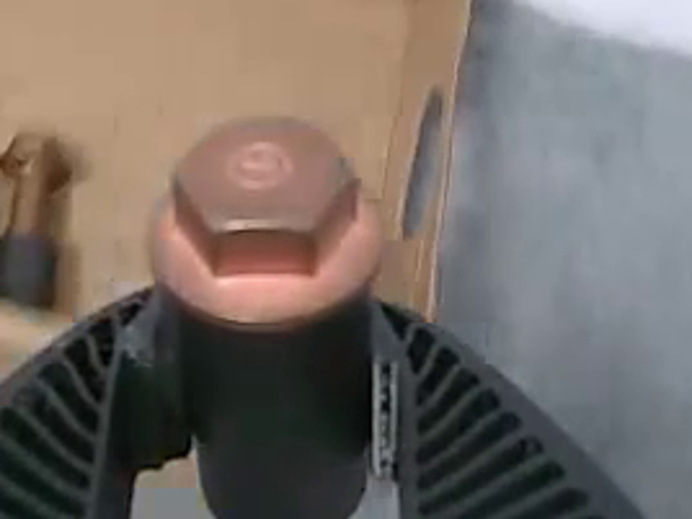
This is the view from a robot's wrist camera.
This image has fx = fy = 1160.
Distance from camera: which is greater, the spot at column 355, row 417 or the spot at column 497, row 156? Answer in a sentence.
In terms of distance to the camera, between the spot at column 355, row 417 and the spot at column 497, row 156 the larger belongs to the spot at column 497, row 156.
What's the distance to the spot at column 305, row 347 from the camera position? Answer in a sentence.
In camera coordinates, the spot at column 305, row 347 has a depth of 0.113 metres.
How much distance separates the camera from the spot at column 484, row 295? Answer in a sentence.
Measured from the camera, the spot at column 484, row 295 is 0.362 metres away.
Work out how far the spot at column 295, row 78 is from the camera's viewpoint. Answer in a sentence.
Along the camera's viewing axis, the spot at column 295, row 78 is 0.384 metres out.
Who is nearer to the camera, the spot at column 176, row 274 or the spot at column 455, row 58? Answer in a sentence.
Between the spot at column 176, row 274 and the spot at column 455, row 58, the lens is nearest to the spot at column 176, row 274.
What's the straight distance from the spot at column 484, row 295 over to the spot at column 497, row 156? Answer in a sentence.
The estimated distance from the spot at column 497, row 156 to the spot at column 484, row 295 is 0.054 metres.
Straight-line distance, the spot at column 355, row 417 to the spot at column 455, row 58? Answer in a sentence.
The Euclidean distance from the spot at column 355, row 417 to the spot at column 455, row 58 measures 0.213 metres.
